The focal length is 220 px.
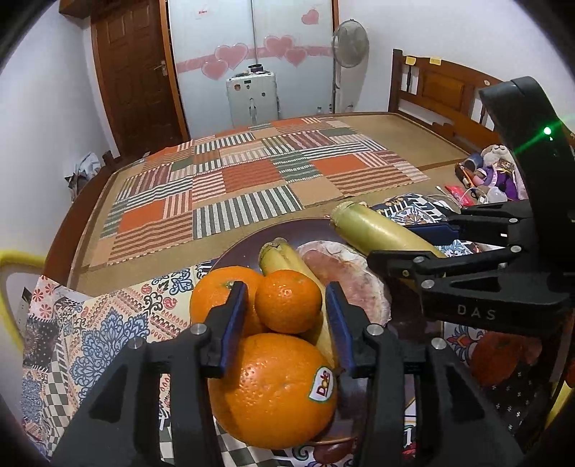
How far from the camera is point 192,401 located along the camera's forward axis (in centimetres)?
4.2

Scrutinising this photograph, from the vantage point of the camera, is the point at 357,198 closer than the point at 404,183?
Yes

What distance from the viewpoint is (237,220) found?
0.55m

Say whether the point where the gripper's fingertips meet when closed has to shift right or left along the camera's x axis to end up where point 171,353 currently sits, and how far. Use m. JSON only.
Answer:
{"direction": "left", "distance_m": 0.040}

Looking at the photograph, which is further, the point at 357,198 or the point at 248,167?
the point at 248,167

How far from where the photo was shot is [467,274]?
78 mm

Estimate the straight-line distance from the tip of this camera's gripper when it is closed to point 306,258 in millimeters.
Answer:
66

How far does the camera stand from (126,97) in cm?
157.5

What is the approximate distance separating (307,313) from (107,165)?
1296mm

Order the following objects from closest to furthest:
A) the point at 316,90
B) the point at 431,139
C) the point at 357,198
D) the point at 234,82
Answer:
1. the point at 357,198
2. the point at 431,139
3. the point at 234,82
4. the point at 316,90

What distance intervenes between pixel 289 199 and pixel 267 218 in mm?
94

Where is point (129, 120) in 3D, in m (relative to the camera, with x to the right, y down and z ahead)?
(-1.788, -1.244, 1.766)

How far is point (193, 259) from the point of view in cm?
47.0

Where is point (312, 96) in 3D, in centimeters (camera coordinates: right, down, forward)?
(23.9, -131.4, 186.0)

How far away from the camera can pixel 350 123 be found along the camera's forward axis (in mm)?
1103

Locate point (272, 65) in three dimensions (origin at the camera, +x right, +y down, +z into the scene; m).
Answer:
(-0.136, -1.465, 1.549)

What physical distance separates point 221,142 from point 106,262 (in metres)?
0.74

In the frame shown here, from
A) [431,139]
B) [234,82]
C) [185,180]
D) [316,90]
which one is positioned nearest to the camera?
[185,180]

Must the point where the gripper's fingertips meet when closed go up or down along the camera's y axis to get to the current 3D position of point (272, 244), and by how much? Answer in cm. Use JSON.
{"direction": "up", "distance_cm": 2.4}

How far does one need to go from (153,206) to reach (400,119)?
60.62 inches

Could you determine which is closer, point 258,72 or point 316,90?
point 258,72

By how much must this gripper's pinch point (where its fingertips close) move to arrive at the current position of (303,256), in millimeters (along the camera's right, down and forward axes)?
(13, -13, 65)

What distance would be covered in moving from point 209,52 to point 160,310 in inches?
78.36

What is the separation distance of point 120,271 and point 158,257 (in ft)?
0.41

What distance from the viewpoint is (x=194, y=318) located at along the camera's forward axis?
125mm

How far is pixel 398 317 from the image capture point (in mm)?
151

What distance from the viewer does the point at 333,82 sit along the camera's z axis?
64.21 inches
